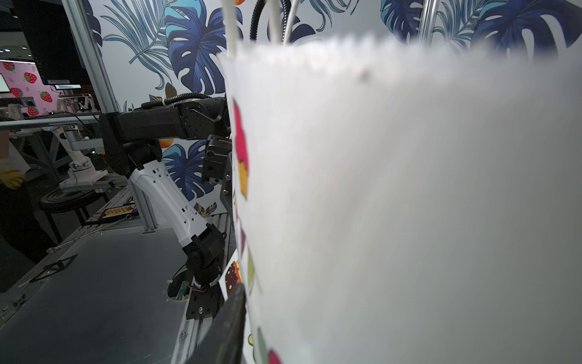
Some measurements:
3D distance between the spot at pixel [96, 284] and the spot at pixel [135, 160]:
39.0 cm
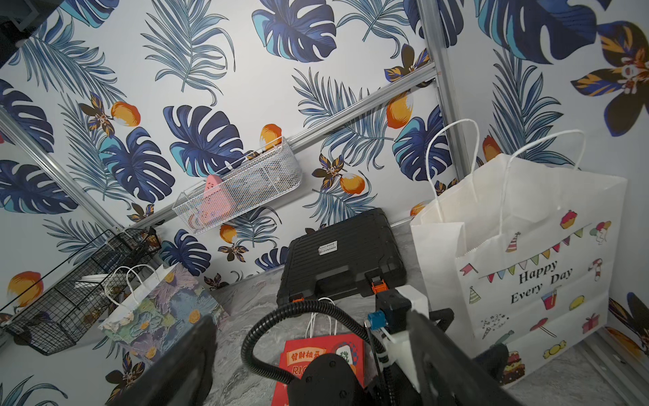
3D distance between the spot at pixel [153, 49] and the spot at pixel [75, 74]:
25.8 cm
